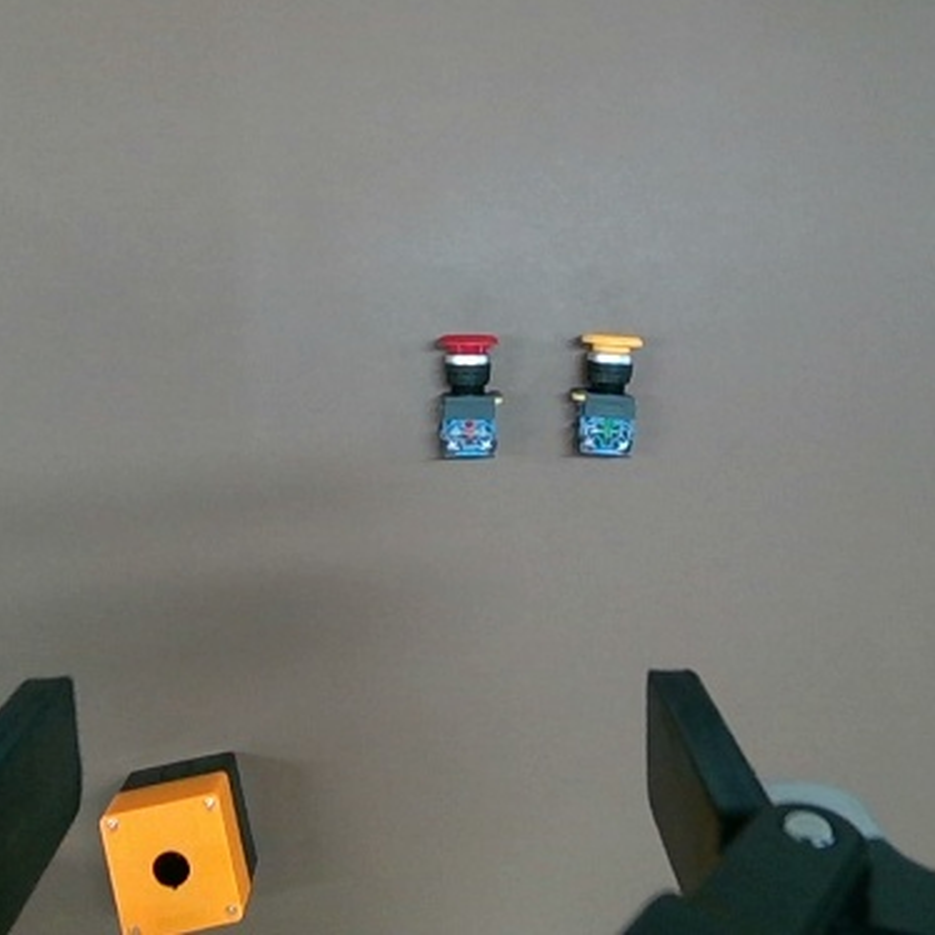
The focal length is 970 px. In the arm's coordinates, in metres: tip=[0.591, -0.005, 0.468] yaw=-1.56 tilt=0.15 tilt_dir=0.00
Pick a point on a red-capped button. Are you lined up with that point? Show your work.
Red-capped button: at (468, 396)
Where the gripper would land: (402, 451)
Error right in the image ≈ 0.042 m
Error up in the image ≈ 0.037 m
Image right, in the arm's axes = (cos(yaw), sin(yaw)) = (cos(-1.56), sin(-1.56)) = (0.011, -1.000)
Image up, in the arm's axes = (-sin(yaw), cos(yaw)) = (1.000, 0.011)
Move = error right × image right + error up × image up = 0.042 × (0.011, -1.000) + 0.037 × (1.000, 0.011) = (0.037, -0.042) m
New position = tip + move = (0.591, -0.005) + (0.037, -0.042) = (0.628, -0.047) m
Length of the move = √(0.037² + (-0.042)²) = 0.056 m
Lined up (within 0.02 m)? 0.056 ≥ 0.02, so no
